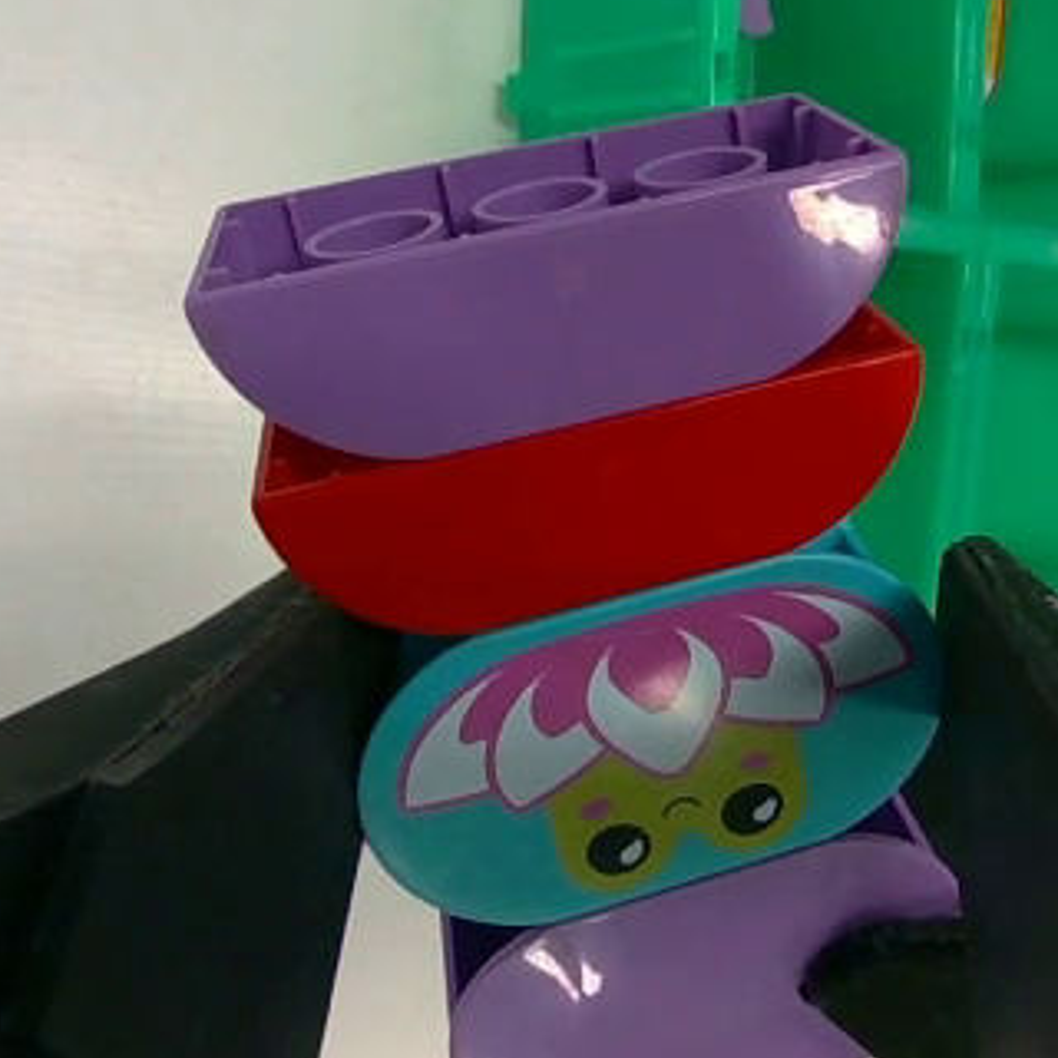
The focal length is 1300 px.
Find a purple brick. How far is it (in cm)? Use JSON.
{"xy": [543, 282], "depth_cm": 10.6}
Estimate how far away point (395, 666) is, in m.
0.130
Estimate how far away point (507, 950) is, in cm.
13.9
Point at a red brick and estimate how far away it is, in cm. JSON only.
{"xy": [586, 477], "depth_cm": 11.5}
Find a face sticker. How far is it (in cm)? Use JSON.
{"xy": [649, 745], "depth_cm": 12.9}
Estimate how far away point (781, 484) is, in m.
0.121
